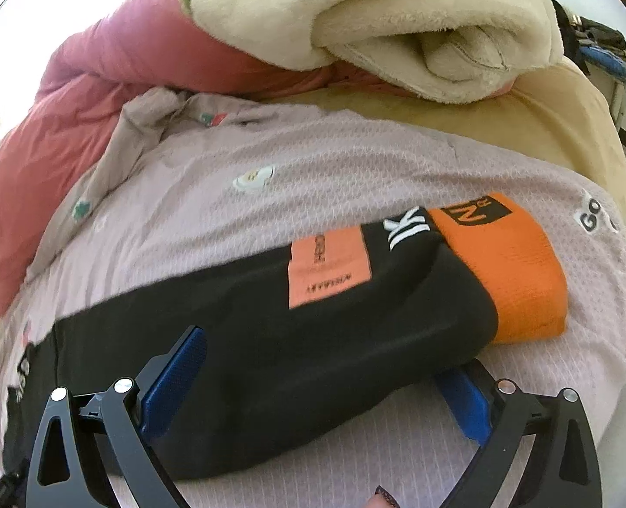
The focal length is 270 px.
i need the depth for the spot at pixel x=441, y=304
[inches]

I'd estimate 3.7 in.

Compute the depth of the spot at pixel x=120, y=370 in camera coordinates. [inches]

It's roughly 5.2 in from the lens.

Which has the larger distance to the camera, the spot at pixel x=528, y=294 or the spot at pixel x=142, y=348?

The more distant is the spot at pixel x=142, y=348.

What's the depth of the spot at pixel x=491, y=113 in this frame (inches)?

The depth is 7.7 in.

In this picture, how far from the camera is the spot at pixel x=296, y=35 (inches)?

I'd say 5.1 in.

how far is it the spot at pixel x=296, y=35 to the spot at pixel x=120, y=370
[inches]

Best guess: 9.8 in.

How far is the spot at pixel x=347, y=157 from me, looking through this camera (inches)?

Its depth is about 6.8 in.

